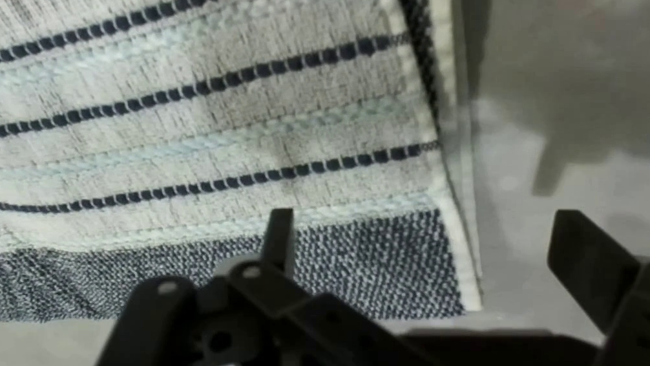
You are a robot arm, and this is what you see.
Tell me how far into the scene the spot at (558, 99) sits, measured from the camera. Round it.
I'd say 16 cm.

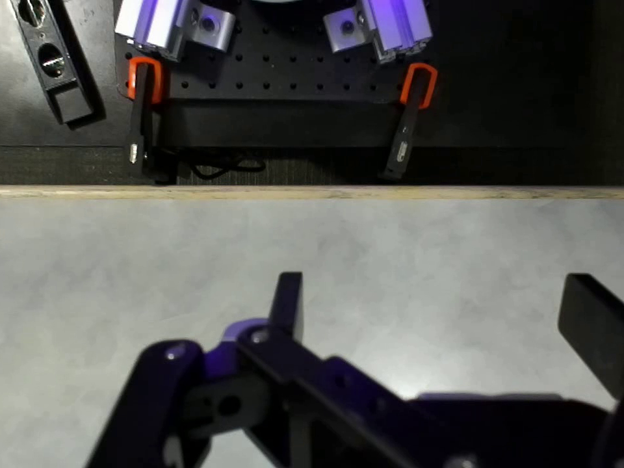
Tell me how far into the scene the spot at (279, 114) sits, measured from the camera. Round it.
I'd say 48 cm.

